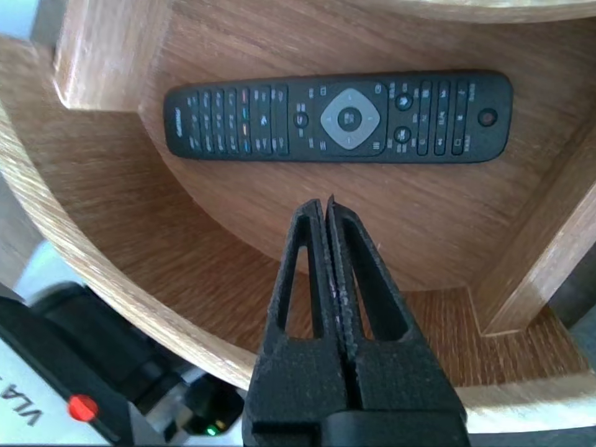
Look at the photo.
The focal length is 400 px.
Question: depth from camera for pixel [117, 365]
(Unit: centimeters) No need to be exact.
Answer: It's 38 centimeters away.

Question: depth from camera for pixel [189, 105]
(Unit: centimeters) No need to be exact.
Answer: It's 26 centimeters away.

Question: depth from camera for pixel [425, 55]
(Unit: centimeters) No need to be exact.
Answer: It's 23 centimeters away.

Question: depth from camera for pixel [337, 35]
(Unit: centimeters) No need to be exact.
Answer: It's 24 centimeters away.

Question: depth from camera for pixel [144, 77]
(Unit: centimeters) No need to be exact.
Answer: It's 28 centimeters away.

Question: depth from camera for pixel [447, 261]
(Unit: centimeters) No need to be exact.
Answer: It's 25 centimeters away.

